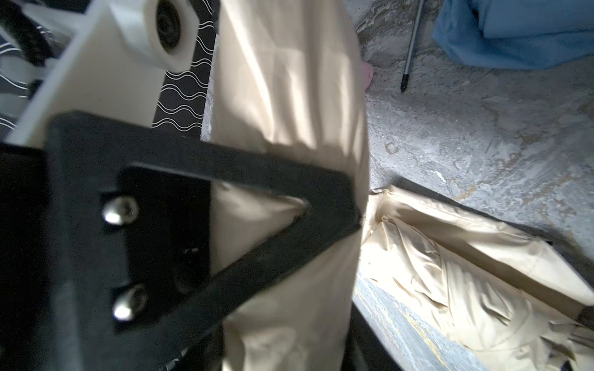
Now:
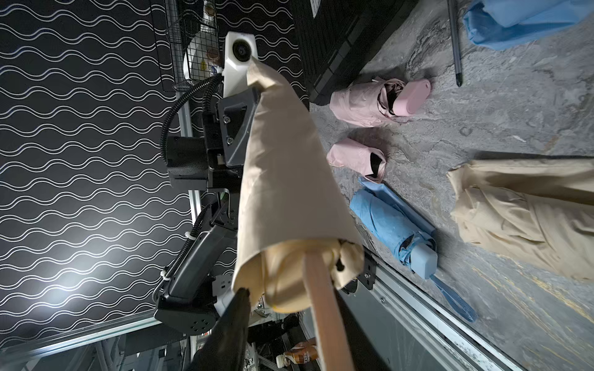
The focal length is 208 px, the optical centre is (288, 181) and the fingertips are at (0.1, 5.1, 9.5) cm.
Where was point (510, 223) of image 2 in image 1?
[420, 279]
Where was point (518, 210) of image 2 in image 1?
[432, 266]
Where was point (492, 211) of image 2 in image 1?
[406, 260]
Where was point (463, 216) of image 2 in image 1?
[372, 253]
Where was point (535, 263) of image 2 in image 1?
[426, 320]
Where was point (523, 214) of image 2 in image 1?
[436, 272]
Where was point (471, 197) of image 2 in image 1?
[387, 235]
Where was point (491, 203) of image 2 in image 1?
[407, 250]
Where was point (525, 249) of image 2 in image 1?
[423, 306]
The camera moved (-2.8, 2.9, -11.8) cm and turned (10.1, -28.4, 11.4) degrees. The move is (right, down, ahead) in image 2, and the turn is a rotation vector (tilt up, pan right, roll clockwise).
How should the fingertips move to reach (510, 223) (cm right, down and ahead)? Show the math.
In image 1: (420, 279)
Lens distortion: small
Without the rotation = (420, 279) rotated by (-10.1, 28.4, -11.4) degrees = (769, 368)
Shift in x = 769 - 510 = 259 px
Pixels from centre = 769 - 288 = 481 px
Depth = (focal length × move right - pixels from centre × move ahead) / shift = (208 × (-2.8) - 481 × (-11.8)) / 259 = (-582.4 - (-5675.8)) / 259 = 5093.4 / 259 = 19.7 cm
Right of the camera ≈ 21.2 cm
Down from the camera ≈ 3.8 cm
Offset = (right, down, depth) - fingertips = (21.2, 3.8, 19.7) - (0.1, 5.1, 9.5) = (21.1, -1.3, 10.2) cm
If I closed now, would that point be between the fingertips? no
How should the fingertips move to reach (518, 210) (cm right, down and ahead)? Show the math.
In image 1: (432, 266)
Lens distortion: small
Without the rotation = (432, 266) rotated by (-10.1, 28.4, -11.4) degrees = (801, 340)
Shift in x = 801 - 518 = 283 px
Pixels from centre = 801 - 288 = 513 px
Depth = (focal length × move right - pixels from centre × move ahead) / shift = (208 × (-2.8) - 513 × (-11.8)) / 283 = (-582.4 - (-6053.4)) / 283 = 5471 / 283 = 19.3 cm
Right of the camera ≈ 21.4 cm
Down from the camera ≈ 2.5 cm
Offset = (right, down, depth) - fingertips = (21.4, 2.5, 19.3) - (0.1, 5.1, 9.5) = (21.3, -2.6, 9.8) cm
If I closed now, would that point be between the fingertips? no
